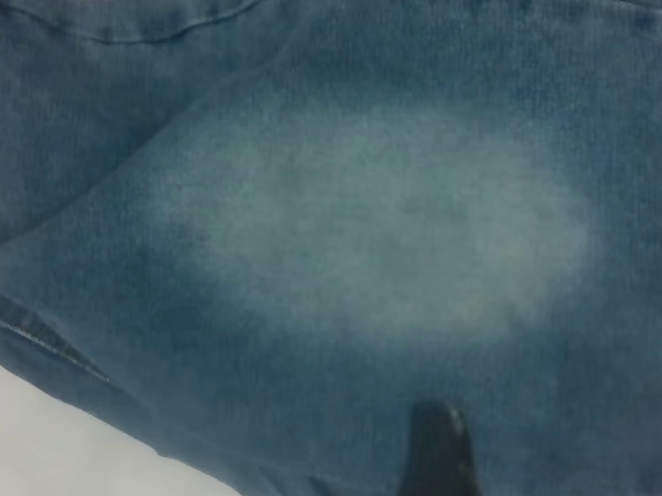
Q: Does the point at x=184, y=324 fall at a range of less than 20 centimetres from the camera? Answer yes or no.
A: no
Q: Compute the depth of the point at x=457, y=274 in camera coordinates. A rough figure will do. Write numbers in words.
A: thirty centimetres
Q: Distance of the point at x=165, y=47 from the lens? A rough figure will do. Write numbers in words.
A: thirty-five centimetres
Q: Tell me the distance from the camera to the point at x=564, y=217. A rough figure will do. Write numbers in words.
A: twenty-nine centimetres
